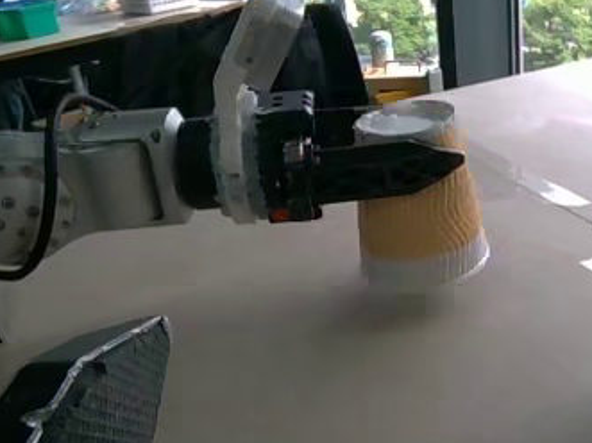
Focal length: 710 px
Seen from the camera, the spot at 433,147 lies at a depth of 36 centimetres.
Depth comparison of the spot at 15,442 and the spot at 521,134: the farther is the spot at 521,134.
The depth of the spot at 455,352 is 35 centimetres.
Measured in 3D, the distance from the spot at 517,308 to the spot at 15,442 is 35 centimetres.
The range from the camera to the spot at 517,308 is 38 centimetres.
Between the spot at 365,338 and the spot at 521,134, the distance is 35 centimetres.
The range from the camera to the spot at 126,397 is 9 centimetres.
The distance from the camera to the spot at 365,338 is 38 centimetres.
